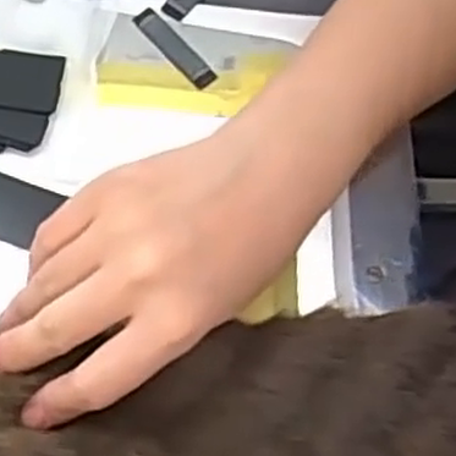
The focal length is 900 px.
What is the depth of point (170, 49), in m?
0.438
